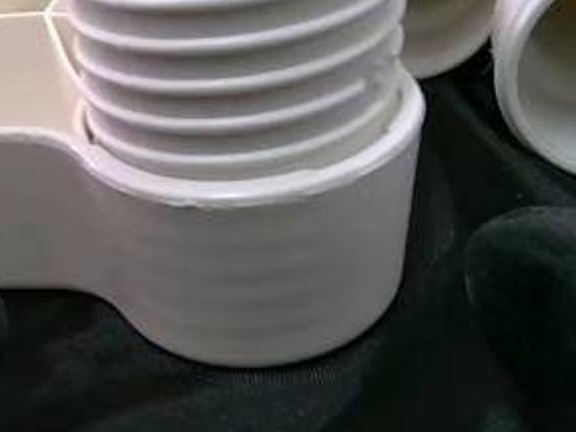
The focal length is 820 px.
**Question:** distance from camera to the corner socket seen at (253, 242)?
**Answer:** 11.3 cm

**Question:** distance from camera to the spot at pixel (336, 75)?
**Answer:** 10.6 cm

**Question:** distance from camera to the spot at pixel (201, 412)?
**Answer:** 12.3 cm

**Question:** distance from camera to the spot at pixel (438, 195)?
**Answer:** 17.6 cm

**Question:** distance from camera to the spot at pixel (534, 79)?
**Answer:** 17.9 cm

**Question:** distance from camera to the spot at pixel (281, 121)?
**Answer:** 10.5 cm

